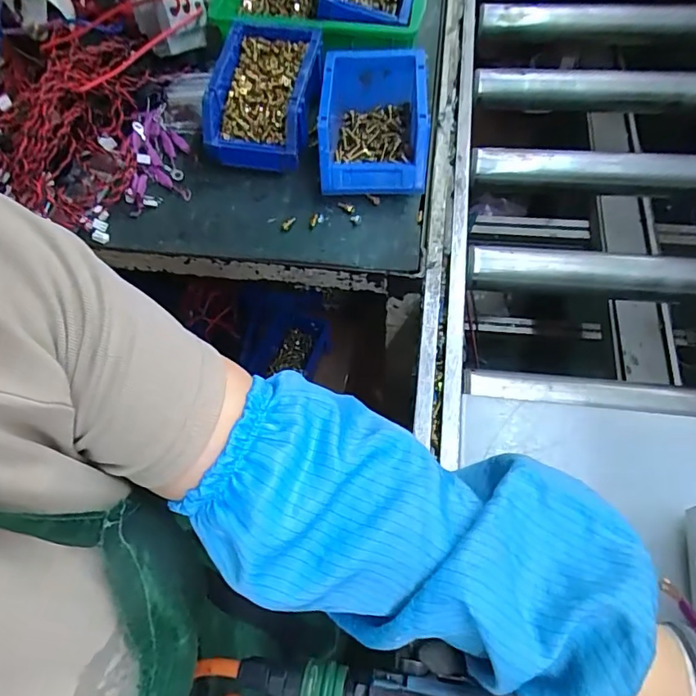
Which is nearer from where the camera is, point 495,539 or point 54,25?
point 495,539

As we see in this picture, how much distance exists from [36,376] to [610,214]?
885mm

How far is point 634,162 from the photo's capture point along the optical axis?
0.597 meters

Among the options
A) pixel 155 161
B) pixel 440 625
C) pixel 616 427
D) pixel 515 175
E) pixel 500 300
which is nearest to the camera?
pixel 440 625

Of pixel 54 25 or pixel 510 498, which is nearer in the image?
pixel 510 498

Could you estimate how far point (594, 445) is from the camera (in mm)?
427

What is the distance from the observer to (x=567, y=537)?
9.87 inches

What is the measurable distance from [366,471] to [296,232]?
0.325 meters

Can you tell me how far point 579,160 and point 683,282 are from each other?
0.623ft

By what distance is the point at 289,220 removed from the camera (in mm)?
518

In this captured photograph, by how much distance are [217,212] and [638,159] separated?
49.9 centimetres

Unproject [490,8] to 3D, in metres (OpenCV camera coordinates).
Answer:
(0.224, -0.532, 0.785)

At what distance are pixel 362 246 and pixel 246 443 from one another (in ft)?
1.041

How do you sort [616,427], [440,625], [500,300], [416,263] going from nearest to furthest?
[440,625] < [616,427] < [416,263] < [500,300]

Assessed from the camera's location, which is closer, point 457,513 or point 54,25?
point 457,513

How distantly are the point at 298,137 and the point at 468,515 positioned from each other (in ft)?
1.370

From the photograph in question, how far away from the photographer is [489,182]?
0.624 m

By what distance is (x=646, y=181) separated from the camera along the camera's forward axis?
1.965ft

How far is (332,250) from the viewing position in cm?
50.7

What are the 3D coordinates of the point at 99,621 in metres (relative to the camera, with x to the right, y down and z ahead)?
(-0.101, 0.111, 0.205)

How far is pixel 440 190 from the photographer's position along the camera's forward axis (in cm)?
56.7

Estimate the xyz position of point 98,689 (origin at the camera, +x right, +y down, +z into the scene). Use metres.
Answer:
(-0.102, 0.139, 0.205)

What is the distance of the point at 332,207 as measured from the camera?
528 mm
